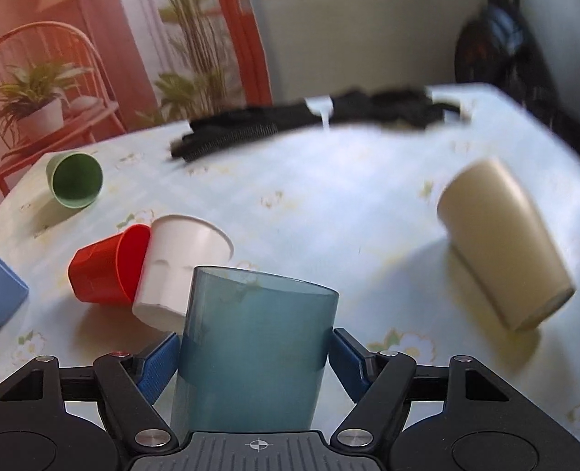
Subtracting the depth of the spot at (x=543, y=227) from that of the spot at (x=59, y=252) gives 0.139 m.
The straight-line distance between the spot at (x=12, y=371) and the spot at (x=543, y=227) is 0.438 m.
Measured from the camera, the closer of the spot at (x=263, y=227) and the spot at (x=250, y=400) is the spot at (x=250, y=400).
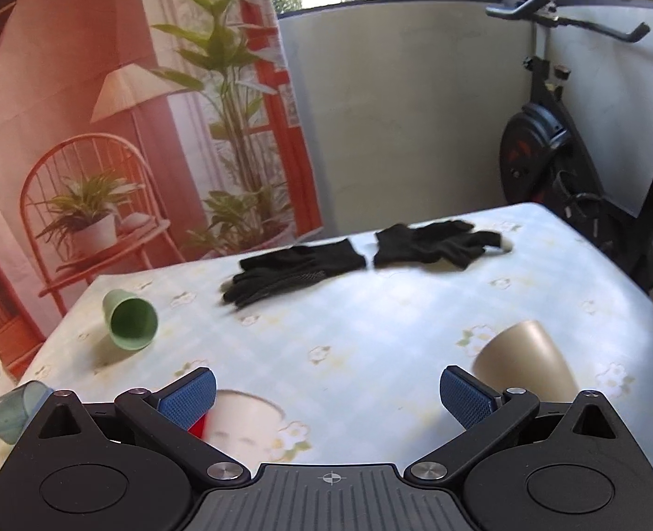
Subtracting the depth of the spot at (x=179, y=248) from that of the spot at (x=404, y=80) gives 0.216 m.
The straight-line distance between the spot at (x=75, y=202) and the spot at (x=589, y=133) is 1.682 m.
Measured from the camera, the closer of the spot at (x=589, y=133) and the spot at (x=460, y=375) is the spot at (x=460, y=375).
